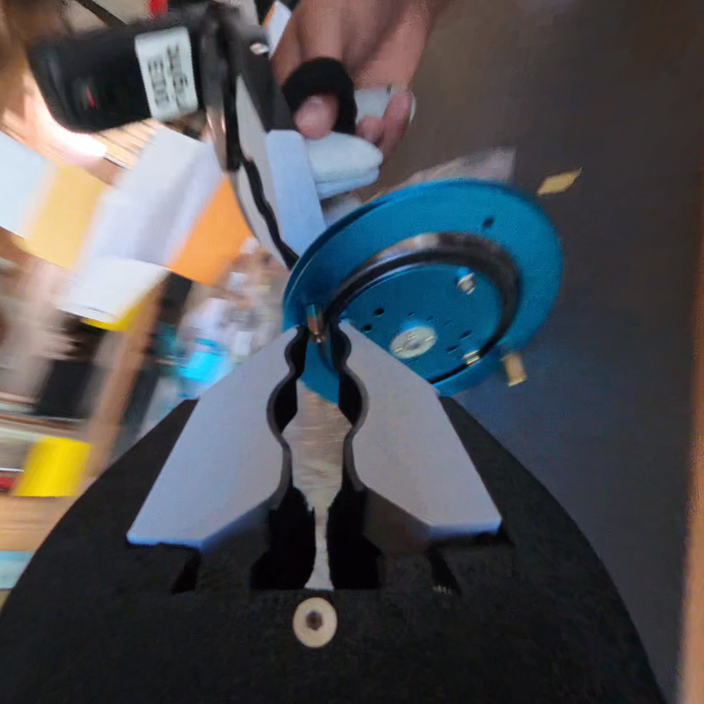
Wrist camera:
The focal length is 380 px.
Who's farther from the camera here, the spot at pixel 60,45 or the spot at pixel 278,393? The spot at pixel 60,45.
Estimate how far from the lens the spot at pixel 498,262 is. In cm, please. 14.2 cm.
how about the spot at pixel 148,396, is it farther than 300 cm from the camera
(yes/no) No.
Under 90 cm from the camera, the spot at pixel 33,411? (yes/no) No.
How far off is the spot at pixel 432,596 from whoever took this picture, in cm? 5.3 cm.
Checking: how far is the spot at pixel 198,71 from my camera right now, in cm? 21.4 cm.
